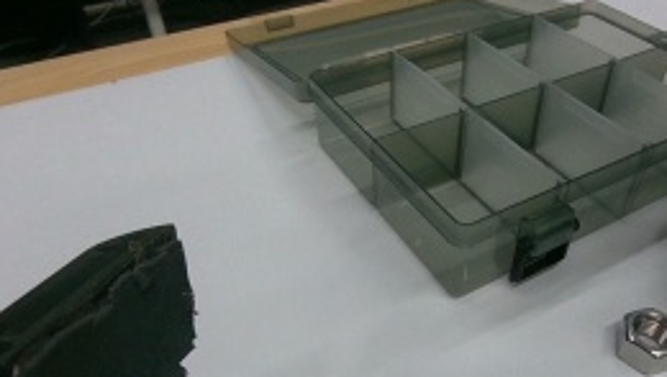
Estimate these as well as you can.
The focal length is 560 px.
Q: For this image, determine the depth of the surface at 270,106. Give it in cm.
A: about 34.0 cm
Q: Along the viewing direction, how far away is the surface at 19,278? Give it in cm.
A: about 24.5 cm
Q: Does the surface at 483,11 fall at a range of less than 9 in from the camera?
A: no
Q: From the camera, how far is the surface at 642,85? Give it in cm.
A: about 26.8 cm
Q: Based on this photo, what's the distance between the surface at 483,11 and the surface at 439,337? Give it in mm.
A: about 299 mm
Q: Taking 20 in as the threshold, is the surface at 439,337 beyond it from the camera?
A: no
